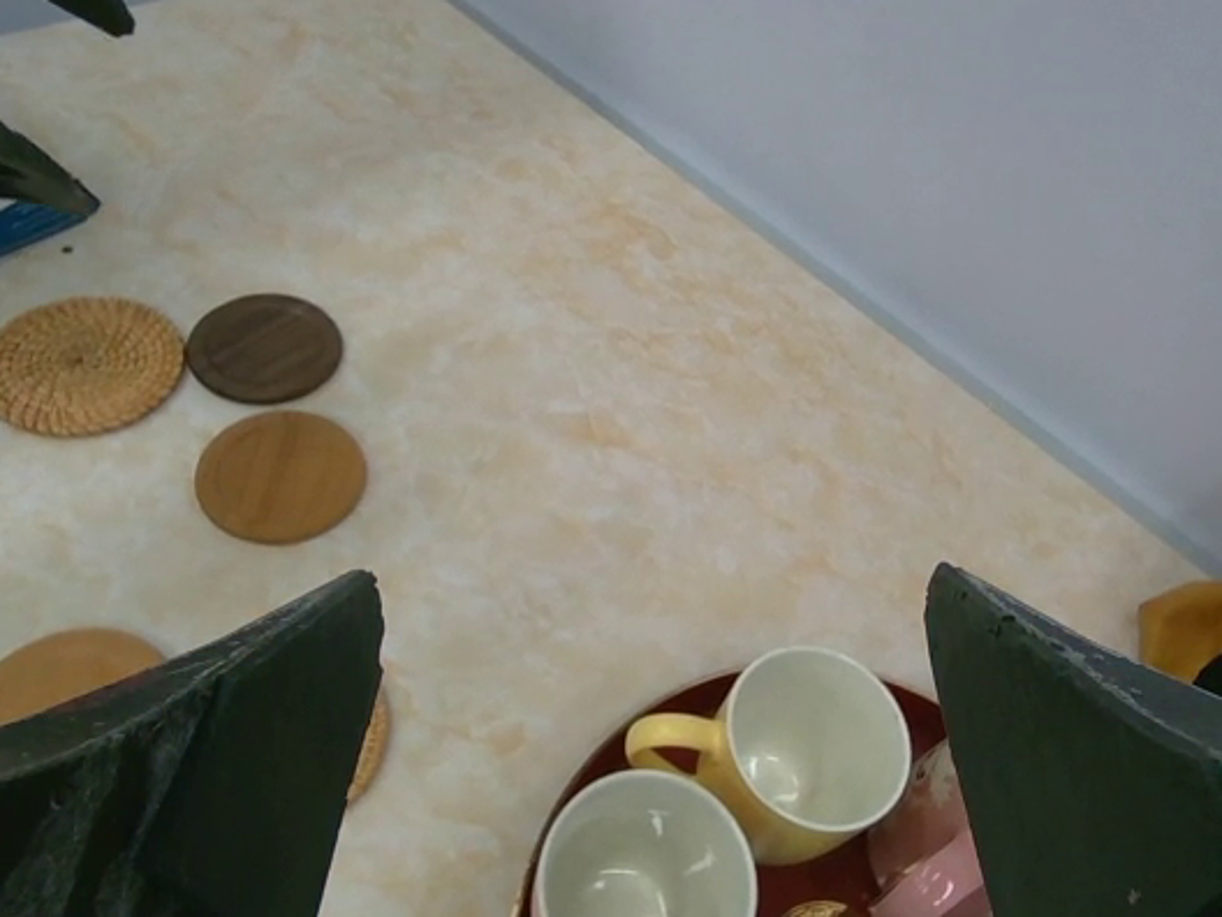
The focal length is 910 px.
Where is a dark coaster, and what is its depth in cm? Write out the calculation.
Position in the image: (260, 348)
Edge pixels: (188, 349), (341, 349)
Apparent size = 341 - 188 = 153 px
Actual size: about 8.9 cm
Distance = focal length * actual size / apparent size = 910 * 8.9 / 153 = 52.9 cm
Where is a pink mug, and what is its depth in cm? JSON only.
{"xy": [915, 832], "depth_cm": 39.8}
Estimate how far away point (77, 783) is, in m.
0.07
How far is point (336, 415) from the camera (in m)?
0.55
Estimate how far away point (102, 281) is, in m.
0.57
